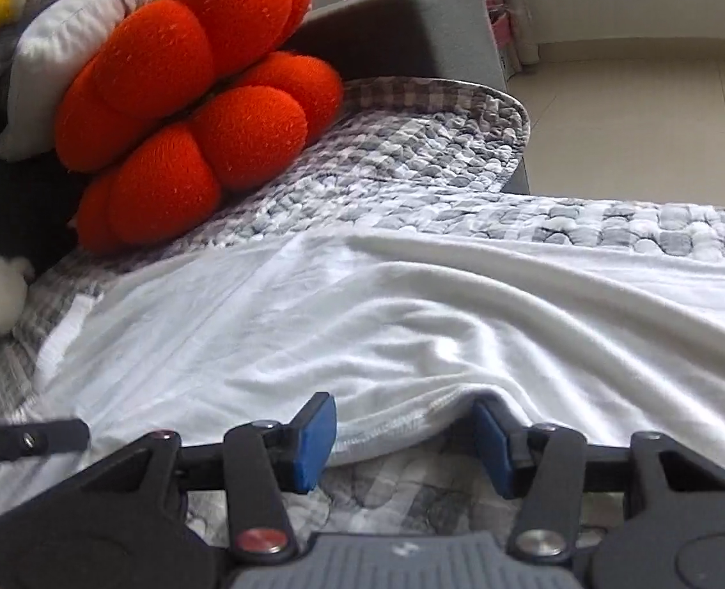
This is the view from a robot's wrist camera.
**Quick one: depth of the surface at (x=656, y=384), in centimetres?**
Approximately 13.8 cm.

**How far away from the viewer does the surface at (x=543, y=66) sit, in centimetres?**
167.3 cm, roughly.

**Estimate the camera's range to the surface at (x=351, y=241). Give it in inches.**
I'd estimate 10.5 in.

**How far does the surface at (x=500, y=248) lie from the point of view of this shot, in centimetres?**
Maybe 22.7 cm.

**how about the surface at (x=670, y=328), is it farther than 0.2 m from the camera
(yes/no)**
no

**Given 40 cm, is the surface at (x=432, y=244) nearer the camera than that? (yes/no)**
yes

